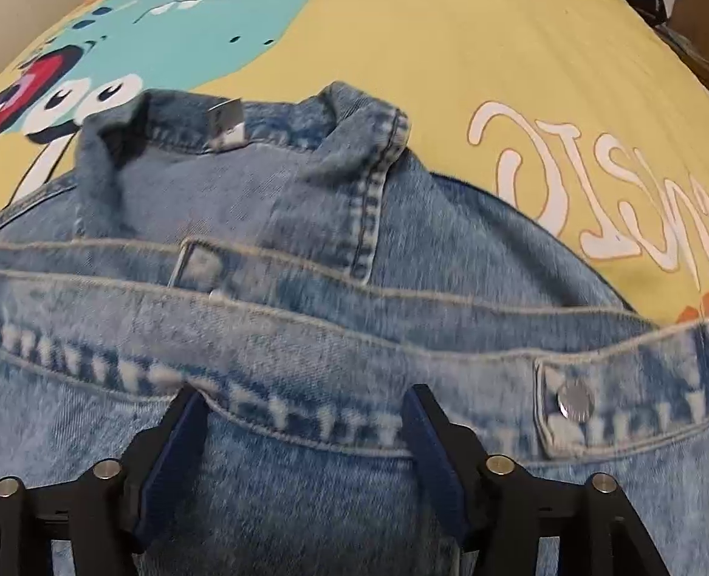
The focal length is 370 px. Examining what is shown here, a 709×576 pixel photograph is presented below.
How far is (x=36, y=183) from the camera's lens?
18.7 cm

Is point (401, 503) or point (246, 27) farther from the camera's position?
point (246, 27)

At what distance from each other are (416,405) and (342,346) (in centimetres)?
3.3

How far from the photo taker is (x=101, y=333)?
0.389 ft

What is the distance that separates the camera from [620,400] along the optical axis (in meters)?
0.118

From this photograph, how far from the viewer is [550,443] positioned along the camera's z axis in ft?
0.369

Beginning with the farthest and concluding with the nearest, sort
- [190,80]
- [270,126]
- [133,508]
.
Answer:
[190,80] > [270,126] > [133,508]

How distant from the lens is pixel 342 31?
270 millimetres

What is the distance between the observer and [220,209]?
0.489ft

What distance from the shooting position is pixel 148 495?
6.3 centimetres

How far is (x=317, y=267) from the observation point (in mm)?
131

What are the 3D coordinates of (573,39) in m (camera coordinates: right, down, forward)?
(0.264, -0.284, 0.309)

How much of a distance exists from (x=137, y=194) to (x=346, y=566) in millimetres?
183

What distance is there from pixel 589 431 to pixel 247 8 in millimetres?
459

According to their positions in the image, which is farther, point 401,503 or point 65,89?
point 65,89

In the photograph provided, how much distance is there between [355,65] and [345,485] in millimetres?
256

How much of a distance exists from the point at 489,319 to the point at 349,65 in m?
0.204

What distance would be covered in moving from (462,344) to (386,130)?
0.289ft

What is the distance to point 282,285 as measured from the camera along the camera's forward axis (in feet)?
0.419

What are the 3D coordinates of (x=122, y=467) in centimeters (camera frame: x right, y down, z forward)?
(-5.2, 4.2, 6.7)

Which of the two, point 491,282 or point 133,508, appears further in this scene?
point 491,282

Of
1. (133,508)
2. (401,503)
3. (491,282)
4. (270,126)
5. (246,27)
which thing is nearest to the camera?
(133,508)

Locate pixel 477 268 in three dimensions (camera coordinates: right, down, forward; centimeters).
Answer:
(4.9, -0.8, 14.4)
